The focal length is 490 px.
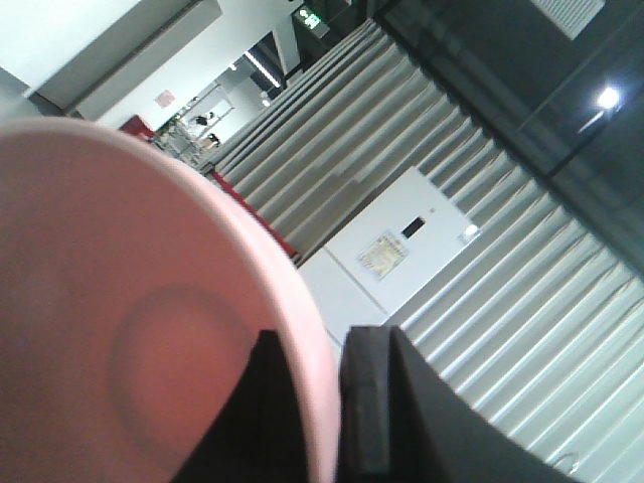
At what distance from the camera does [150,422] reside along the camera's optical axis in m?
0.158

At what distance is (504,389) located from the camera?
345.1 centimetres

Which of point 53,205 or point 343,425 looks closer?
point 343,425

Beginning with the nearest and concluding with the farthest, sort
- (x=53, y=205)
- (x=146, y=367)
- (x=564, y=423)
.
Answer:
(x=53, y=205) → (x=146, y=367) → (x=564, y=423)

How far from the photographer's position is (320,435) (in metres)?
0.084

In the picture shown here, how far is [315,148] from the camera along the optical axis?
12.777 feet

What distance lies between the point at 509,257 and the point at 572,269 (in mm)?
430

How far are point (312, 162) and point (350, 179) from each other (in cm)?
33.3

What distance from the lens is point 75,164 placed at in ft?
0.401

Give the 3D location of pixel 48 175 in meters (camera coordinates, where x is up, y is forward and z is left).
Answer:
(0.014, 0.125, 0.068)

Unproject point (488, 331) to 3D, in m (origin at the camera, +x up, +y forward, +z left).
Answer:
(-0.719, 3.522, -1.197)

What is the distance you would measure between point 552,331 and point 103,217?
12.496 feet

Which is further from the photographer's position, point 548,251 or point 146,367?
point 548,251

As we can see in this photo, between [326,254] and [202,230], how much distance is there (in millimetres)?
2861

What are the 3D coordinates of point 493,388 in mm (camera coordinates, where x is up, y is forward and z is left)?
(-1103, 3461, -1208)

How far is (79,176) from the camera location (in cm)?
12.7

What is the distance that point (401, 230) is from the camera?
2.958 metres

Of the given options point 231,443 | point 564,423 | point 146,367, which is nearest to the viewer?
point 231,443

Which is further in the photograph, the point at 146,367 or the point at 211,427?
the point at 146,367

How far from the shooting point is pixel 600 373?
11.160ft

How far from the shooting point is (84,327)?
157 mm

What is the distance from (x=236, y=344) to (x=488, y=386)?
368.3 centimetres

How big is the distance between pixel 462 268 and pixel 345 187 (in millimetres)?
1051
